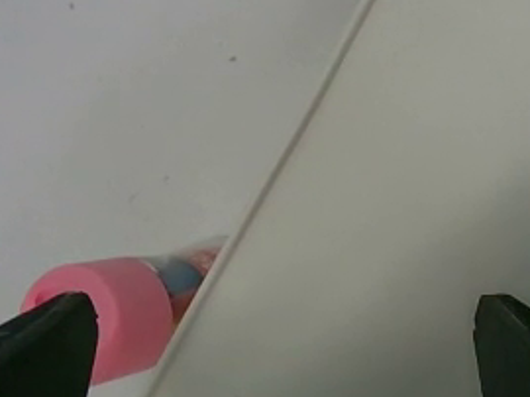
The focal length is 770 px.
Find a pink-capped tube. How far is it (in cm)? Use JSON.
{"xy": [122, 315], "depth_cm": 24.9}
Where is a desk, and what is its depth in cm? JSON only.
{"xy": [112, 42], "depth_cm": 39.4}
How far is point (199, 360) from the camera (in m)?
0.183
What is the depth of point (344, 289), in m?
0.165
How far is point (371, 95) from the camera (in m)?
0.160
